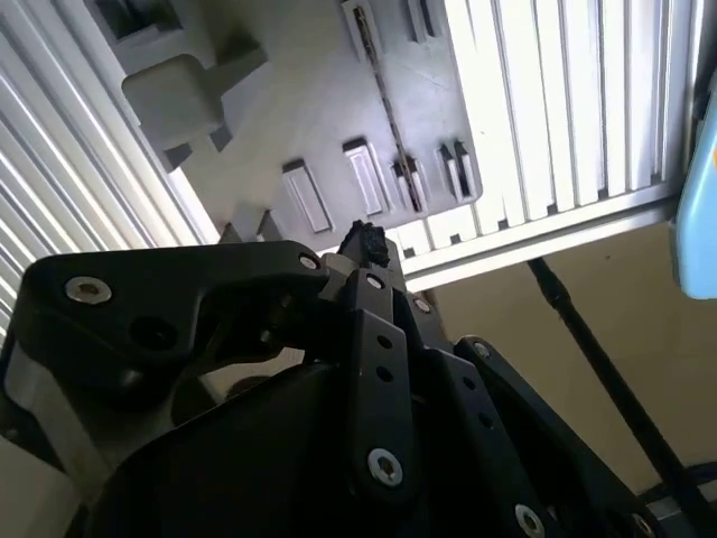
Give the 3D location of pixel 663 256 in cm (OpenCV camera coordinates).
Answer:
(89.7, -3.5, 128.4)

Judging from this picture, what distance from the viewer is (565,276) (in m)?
1.31

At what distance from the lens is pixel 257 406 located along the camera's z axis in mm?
71

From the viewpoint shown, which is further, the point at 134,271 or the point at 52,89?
the point at 52,89

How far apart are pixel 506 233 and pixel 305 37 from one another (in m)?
0.21

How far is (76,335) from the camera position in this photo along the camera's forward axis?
0.209 feet

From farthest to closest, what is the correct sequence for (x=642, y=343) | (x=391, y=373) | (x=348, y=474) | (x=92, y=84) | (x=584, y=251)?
1. (x=642, y=343)
2. (x=584, y=251)
3. (x=92, y=84)
4. (x=391, y=373)
5. (x=348, y=474)

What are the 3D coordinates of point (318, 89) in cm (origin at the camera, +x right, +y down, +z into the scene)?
(-2.6, -11.9, 29.4)

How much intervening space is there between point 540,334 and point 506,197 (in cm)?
121.2

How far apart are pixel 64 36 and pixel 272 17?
0.14 meters

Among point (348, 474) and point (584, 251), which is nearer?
point (348, 474)

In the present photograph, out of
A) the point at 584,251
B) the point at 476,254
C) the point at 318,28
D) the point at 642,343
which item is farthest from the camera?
the point at 642,343

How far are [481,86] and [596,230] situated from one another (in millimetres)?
157

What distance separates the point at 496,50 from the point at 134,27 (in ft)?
0.73

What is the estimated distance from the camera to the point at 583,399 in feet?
5.15

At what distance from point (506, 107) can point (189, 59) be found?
8.84 inches

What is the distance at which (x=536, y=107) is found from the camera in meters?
0.31

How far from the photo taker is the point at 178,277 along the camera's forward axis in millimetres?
82

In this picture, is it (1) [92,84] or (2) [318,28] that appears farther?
(1) [92,84]

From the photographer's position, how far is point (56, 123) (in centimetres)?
30.9

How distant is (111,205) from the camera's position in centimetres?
34.3

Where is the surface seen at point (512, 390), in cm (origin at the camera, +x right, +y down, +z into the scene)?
(3.6, 2.8, 10.1)

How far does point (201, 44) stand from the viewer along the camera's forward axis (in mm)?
280
